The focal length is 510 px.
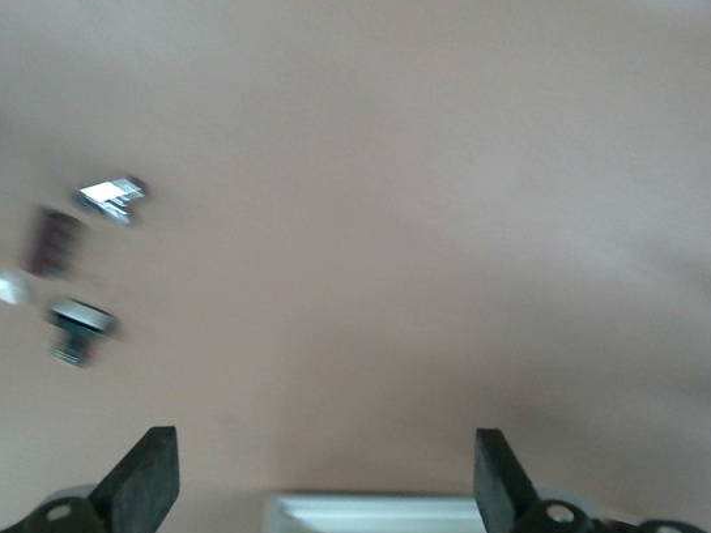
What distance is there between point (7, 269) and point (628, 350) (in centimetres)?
66.3

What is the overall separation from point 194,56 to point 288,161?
5.04 inches

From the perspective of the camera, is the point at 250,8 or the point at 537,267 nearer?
the point at 250,8

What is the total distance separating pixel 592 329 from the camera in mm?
554

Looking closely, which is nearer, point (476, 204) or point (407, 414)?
point (476, 204)

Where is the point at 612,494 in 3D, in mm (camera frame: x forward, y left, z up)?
(607, -311, -276)

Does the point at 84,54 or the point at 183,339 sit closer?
the point at 84,54

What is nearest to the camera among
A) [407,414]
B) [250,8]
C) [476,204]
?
[250,8]

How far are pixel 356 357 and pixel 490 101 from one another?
0.972 ft

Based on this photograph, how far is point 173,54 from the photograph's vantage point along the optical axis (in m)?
0.468

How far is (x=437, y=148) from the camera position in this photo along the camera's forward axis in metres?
0.500

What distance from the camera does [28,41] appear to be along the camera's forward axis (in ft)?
1.506

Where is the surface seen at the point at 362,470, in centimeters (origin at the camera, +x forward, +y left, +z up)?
(58.2, -0.8, -23.5)

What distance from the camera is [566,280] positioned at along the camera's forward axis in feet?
1.770

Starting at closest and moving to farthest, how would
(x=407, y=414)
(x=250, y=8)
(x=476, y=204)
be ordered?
(x=250, y=8)
(x=476, y=204)
(x=407, y=414)

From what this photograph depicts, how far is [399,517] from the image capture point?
0.569 metres

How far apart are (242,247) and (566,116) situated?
34.9cm

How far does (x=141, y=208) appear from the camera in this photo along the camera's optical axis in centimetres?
49.9

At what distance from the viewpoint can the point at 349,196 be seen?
507 millimetres

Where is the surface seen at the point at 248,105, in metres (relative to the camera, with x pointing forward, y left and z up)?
(0.482, 0.102, 0.154)

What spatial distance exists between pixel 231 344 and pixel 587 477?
1.464ft

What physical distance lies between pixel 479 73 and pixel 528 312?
25.3 centimetres

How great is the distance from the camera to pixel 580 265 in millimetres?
537
